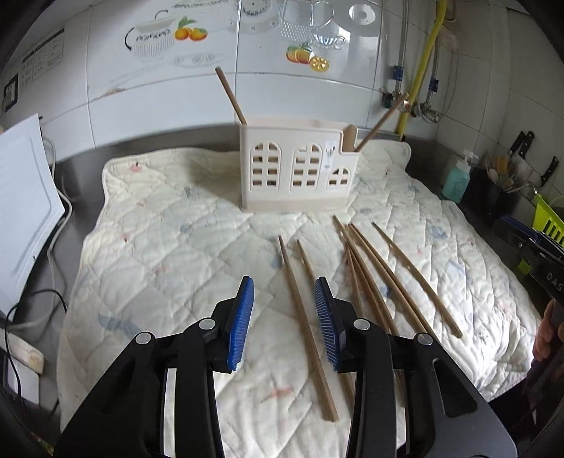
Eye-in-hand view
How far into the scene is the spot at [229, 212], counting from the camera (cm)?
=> 34.7
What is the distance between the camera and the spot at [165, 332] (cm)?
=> 18.0
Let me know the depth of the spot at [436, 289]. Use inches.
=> 9.7
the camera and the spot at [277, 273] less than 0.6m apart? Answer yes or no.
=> Yes.
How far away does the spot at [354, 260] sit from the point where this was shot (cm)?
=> 28.2
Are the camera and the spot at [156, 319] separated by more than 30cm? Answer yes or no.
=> No.
